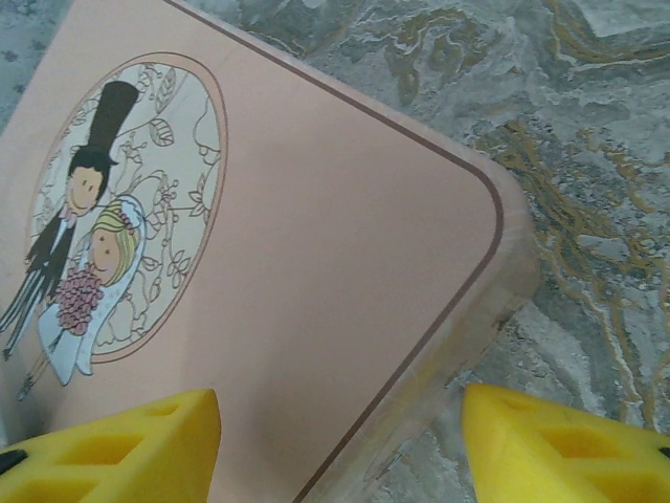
**Question:** Is the camera closer to the spot at pixel x=377, y=177 than to the spot at pixel x=566, y=357?
**Answer:** Yes.

**Question:** Is it more than 30 centimetres from the camera to the spot at pixel x=520, y=136?
**Answer:** No.

**Question:** How far is the spot at pixel x=648, y=65 from me, looking through this camera? Give it in centimetres. Tell me briefly.
**Answer:** Along the camera's viewing axis, the spot at pixel x=648, y=65 is 14.7 centimetres out.

